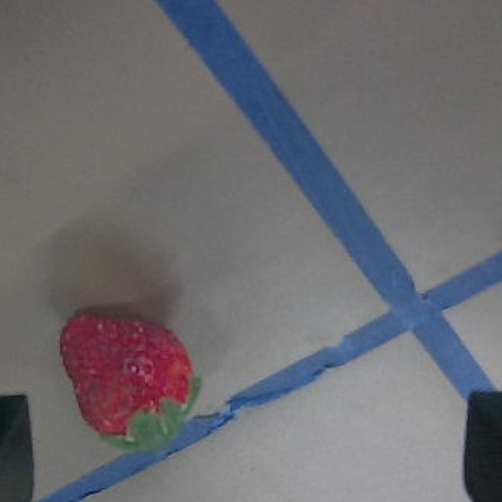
the strawberry - width = 3.0cm
depth at the strawberry = 17.8cm
